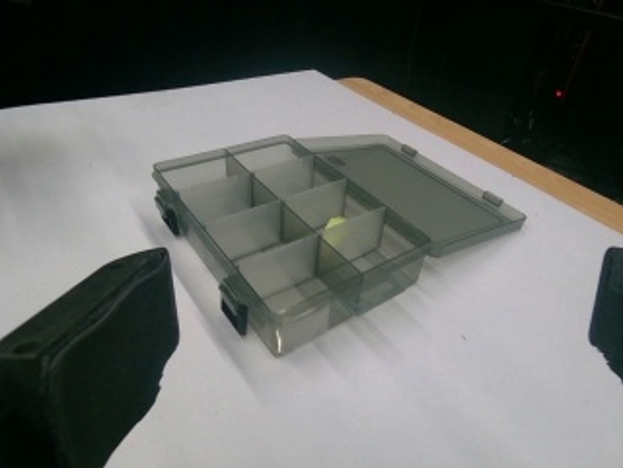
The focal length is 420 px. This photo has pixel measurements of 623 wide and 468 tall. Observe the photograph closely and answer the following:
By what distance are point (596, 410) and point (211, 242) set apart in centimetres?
25.9

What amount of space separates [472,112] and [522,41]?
0.921 ft

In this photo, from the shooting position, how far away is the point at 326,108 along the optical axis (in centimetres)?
58.4

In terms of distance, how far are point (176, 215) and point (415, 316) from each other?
0.195m

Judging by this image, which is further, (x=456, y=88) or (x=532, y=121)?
(x=532, y=121)

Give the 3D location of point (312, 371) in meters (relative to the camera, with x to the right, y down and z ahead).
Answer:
(0.001, 0.083, 0.254)

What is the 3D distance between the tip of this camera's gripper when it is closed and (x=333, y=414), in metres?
0.152

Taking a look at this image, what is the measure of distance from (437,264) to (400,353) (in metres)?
0.099

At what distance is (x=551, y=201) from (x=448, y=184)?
10.9 cm

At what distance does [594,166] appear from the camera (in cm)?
173.7

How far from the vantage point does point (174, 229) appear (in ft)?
1.109

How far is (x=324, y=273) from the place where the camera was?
30.3cm

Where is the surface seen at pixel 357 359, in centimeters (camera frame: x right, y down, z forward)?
(2.9, 7.8, 26.2)

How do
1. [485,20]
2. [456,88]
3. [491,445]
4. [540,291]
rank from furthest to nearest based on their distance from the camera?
[456,88]
[485,20]
[540,291]
[491,445]

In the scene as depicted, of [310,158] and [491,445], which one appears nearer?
[491,445]

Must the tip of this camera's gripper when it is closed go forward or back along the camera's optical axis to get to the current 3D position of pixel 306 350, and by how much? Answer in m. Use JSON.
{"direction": "forward", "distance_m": 0.154}

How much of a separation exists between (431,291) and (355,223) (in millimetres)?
77

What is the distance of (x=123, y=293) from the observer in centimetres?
7.1

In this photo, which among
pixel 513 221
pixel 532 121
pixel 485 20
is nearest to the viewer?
pixel 513 221

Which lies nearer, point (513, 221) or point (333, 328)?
point (333, 328)

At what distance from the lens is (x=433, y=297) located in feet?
1.007

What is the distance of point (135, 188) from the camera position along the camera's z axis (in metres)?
0.401

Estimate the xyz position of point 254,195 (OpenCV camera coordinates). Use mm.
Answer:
(-48, -32, 361)

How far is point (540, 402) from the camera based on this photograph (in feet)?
0.790

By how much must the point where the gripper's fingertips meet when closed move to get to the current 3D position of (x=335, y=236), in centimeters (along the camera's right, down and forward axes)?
(0.1, -0.6, 19.5)

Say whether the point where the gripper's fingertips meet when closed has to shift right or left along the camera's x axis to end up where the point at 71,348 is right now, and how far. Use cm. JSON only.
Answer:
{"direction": "left", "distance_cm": 5.0}

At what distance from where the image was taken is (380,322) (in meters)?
0.286
